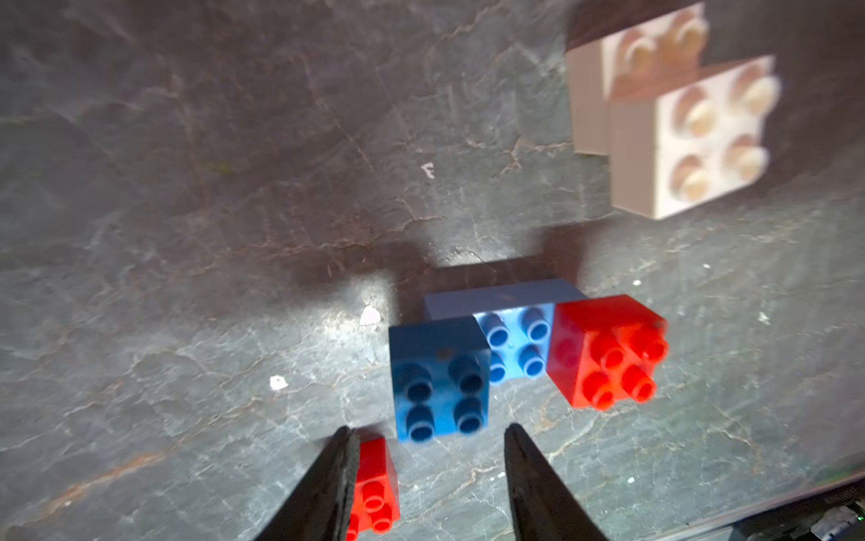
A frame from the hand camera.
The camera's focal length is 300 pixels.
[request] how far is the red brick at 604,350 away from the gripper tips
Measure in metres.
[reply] 0.06 m
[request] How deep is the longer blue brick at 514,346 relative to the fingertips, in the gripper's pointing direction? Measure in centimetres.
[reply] 3 cm
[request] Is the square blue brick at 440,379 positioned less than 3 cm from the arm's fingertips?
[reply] Yes
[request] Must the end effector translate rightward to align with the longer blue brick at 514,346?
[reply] Yes
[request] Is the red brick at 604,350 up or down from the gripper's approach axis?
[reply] Up
